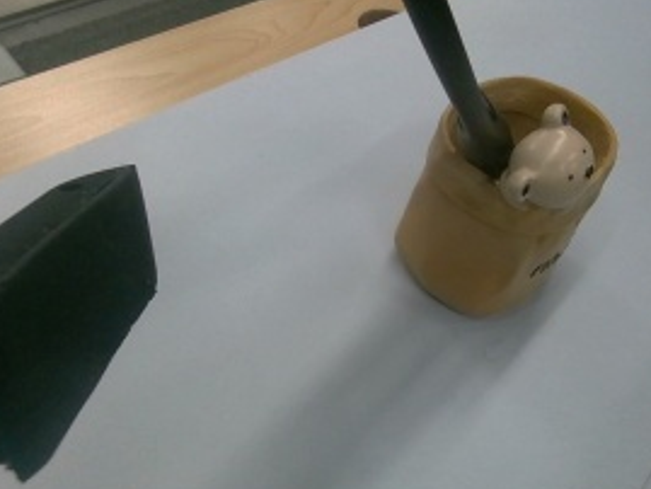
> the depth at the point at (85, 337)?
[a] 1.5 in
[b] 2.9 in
b
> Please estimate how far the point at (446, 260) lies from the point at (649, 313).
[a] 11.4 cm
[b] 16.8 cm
a
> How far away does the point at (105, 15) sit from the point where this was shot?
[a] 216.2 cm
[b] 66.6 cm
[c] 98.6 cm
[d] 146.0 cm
d
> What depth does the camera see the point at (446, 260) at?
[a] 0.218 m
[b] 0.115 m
a
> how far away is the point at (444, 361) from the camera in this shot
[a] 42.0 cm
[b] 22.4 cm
b
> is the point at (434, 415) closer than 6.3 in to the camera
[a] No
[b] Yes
a
